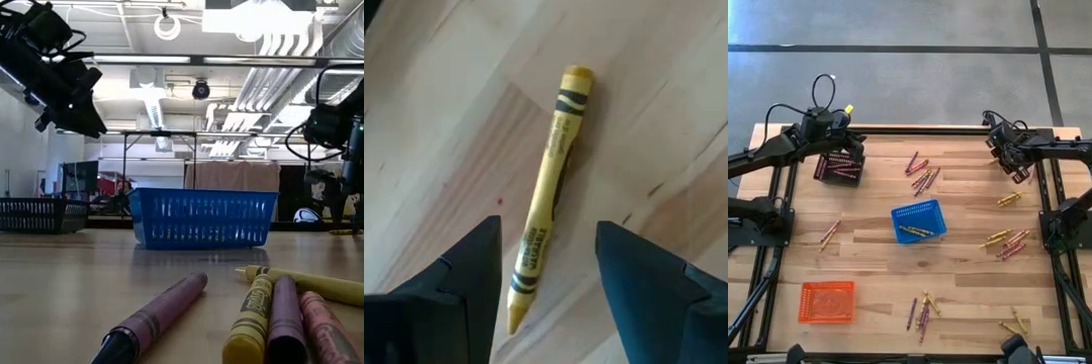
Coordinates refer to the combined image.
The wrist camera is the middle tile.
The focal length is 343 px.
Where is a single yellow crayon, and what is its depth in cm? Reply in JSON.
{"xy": [546, 184], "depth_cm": 10.6}
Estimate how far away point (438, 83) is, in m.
0.120
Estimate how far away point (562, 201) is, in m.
0.111
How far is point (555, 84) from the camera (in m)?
0.107
